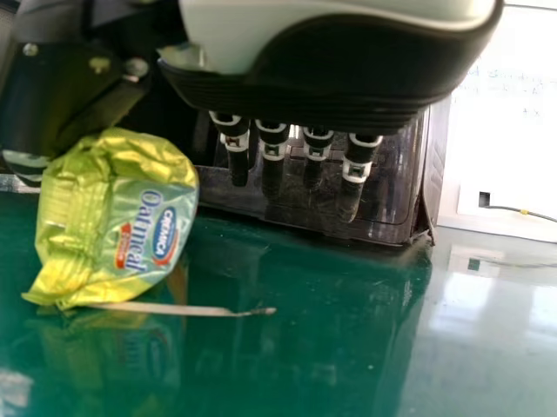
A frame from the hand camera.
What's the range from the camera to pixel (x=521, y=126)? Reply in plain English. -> Roughly 587 millimeters.
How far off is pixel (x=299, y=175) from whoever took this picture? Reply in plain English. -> 221 millimeters, roughly.
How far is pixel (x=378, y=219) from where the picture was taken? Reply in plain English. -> Somewhere near 195 millimeters.
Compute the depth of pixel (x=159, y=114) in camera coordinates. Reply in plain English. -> The camera is 484 millimeters from pixel (x=159, y=114).
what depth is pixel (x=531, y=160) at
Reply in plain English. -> The depth is 568 millimeters.
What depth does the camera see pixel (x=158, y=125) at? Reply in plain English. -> Around 488 millimeters.
